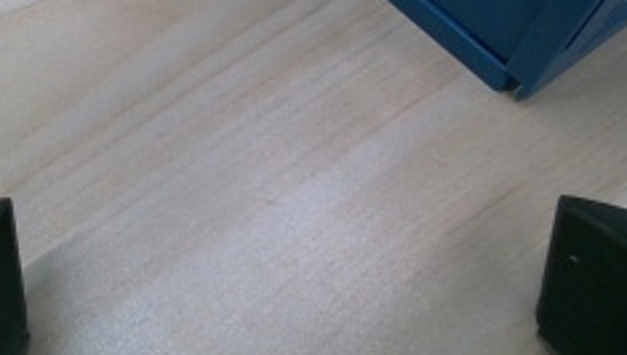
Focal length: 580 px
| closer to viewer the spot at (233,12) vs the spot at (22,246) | spot at (22,246) |
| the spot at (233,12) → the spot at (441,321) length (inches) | 3.1 |
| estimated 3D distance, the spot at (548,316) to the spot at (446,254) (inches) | 0.8 |
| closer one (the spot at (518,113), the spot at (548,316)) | spot at (548,316) |
